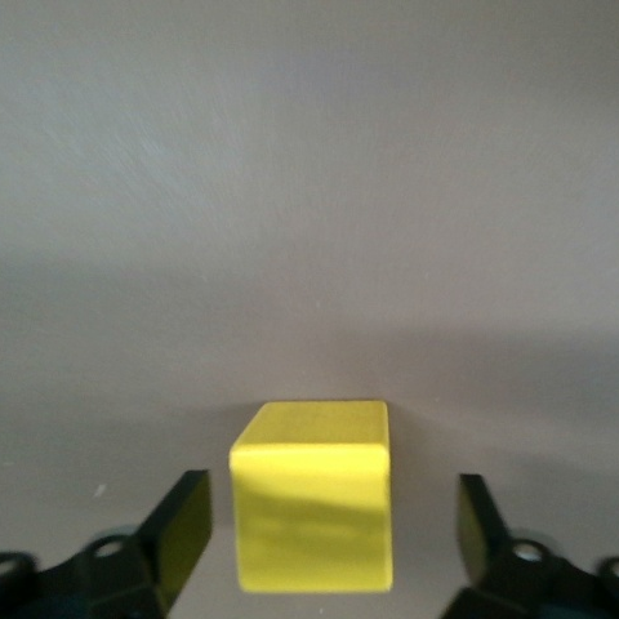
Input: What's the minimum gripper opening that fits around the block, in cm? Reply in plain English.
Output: I'd estimate 5.0 cm.
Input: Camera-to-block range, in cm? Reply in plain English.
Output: About 15.6 cm.
